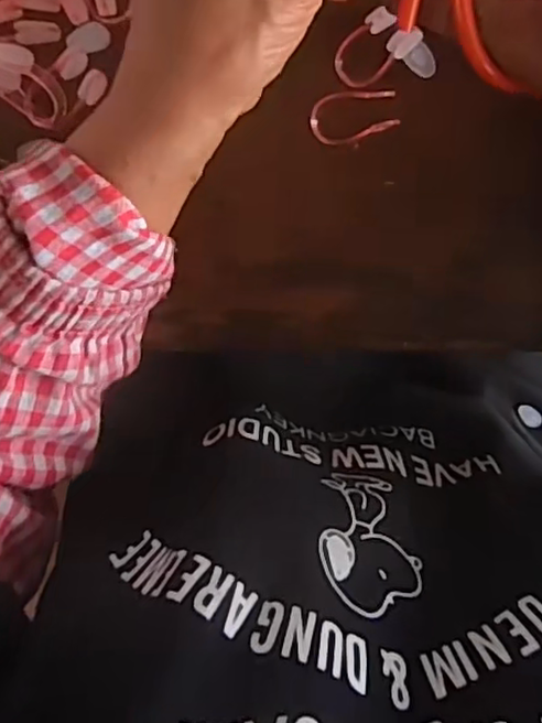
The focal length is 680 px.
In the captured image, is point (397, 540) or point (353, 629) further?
point (397, 540)

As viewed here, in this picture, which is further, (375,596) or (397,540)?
(397,540)

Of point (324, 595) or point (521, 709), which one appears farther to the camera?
point (324, 595)

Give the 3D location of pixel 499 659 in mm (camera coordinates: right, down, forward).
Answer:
(67, 84, 213)

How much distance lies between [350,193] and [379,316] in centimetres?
5.7

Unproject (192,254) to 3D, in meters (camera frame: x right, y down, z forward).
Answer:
(-0.033, -0.048, 0.285)

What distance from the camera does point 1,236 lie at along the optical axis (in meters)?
0.222

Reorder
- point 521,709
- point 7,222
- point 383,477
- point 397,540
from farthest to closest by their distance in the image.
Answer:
point 383,477
point 397,540
point 7,222
point 521,709

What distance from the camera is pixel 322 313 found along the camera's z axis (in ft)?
0.990

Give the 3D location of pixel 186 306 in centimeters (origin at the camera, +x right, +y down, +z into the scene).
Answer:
(-3.6, -2.6, 29.1)

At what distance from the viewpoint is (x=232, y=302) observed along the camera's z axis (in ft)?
0.972

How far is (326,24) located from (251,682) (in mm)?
229

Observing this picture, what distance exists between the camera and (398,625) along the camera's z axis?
0.229m

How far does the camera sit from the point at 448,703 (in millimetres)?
206

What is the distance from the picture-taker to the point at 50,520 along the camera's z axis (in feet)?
0.976

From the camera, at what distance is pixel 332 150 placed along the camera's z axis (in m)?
0.275

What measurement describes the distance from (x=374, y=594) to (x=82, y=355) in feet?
0.422

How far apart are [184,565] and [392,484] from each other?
0.323 ft

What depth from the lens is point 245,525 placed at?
0.797ft

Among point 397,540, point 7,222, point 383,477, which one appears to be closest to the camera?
point 7,222

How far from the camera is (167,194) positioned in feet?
0.741

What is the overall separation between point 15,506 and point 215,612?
9.4cm

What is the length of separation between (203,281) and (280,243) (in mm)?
37
